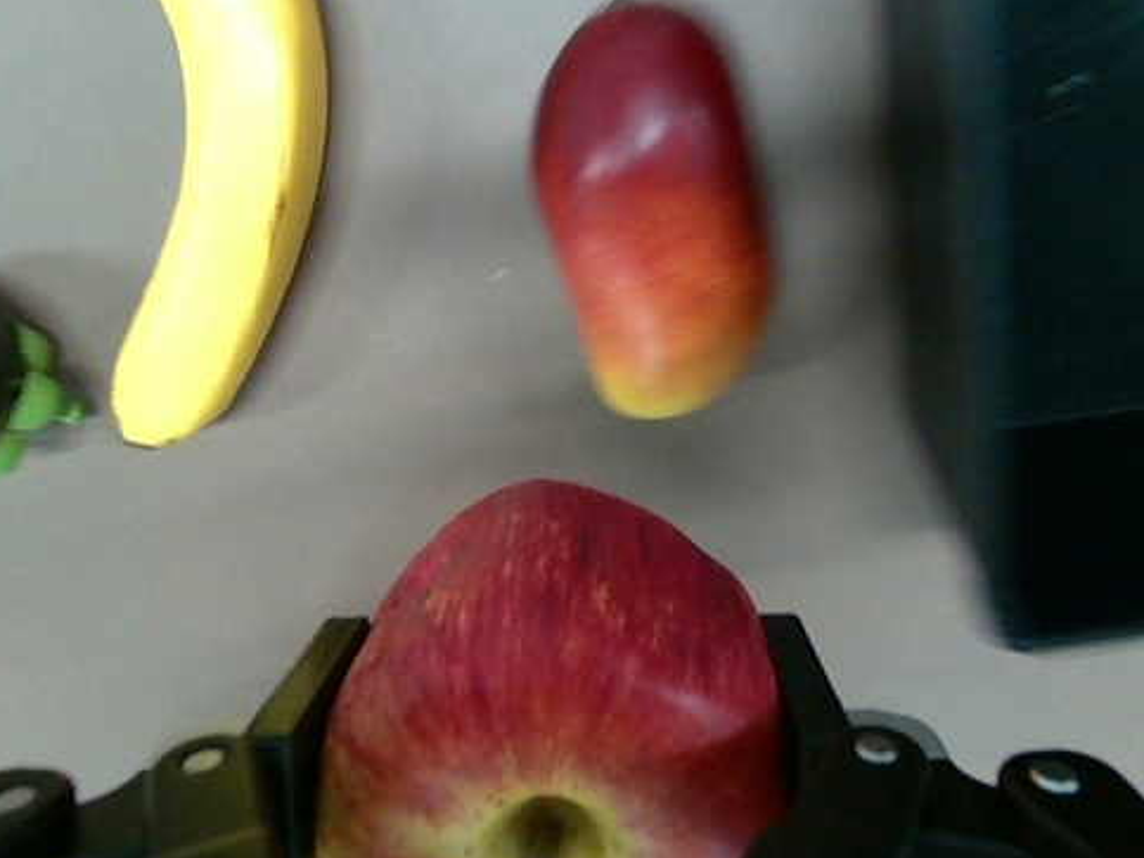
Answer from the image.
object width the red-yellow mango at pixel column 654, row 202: 5.9 cm
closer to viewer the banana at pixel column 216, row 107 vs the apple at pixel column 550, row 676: the apple
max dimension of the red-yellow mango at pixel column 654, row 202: 11.5 cm
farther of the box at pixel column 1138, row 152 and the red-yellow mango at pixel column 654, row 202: the box
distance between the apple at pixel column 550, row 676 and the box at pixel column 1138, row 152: 25.9 cm
